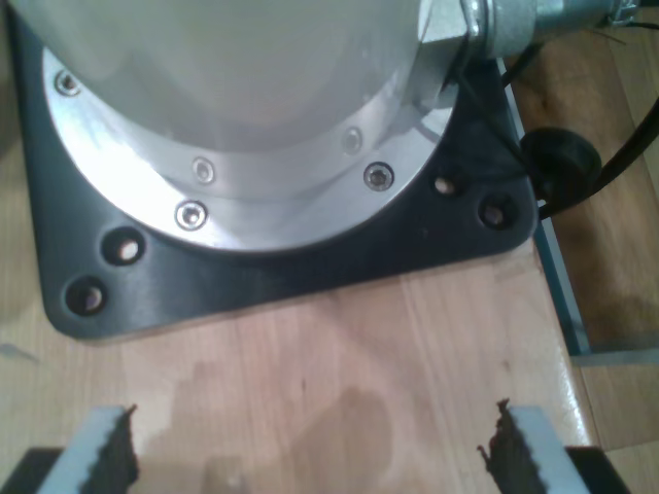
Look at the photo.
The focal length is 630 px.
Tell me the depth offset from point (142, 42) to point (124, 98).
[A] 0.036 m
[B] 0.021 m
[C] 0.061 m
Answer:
[B]
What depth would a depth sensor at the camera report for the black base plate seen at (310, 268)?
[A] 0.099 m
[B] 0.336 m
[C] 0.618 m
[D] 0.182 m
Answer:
[D]
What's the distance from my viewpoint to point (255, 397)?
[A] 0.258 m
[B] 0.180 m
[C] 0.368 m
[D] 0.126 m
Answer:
[B]
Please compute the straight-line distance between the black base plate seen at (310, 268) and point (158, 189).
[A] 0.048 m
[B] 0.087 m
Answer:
[A]
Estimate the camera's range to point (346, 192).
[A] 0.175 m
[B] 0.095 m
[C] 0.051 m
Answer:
[A]
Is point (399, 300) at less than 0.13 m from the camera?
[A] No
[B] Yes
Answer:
[A]
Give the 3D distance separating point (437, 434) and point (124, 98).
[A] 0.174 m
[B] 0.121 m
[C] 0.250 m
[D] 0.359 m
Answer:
[B]
